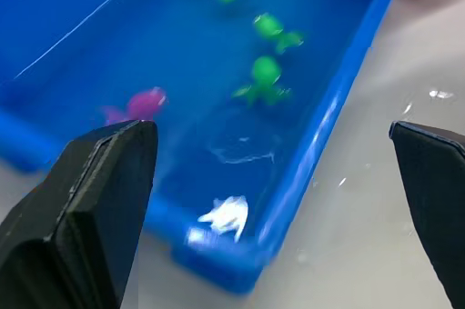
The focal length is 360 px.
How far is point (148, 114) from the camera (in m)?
0.217
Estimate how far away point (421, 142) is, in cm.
8.5
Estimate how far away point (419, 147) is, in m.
0.086
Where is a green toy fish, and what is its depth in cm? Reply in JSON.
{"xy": [267, 25], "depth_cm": 25.3}
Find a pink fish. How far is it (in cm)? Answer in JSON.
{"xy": [144, 104], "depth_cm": 21.8}
